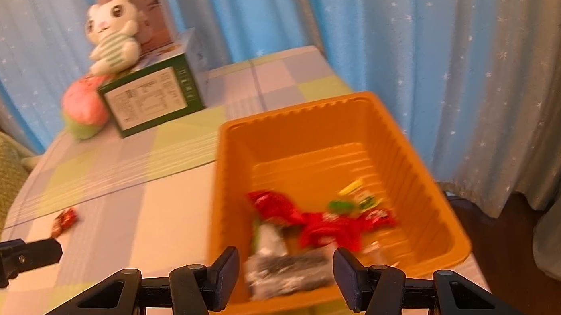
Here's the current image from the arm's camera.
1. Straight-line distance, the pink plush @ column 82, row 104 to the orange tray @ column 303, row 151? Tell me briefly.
About 21.1 inches apart.
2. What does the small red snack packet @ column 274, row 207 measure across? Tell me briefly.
1.3 inches wide.
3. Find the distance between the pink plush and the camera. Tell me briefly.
It's about 22.4 inches away.
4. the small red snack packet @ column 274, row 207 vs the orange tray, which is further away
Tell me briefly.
That's the orange tray.
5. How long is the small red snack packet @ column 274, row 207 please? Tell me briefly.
Estimated 2.5 inches.
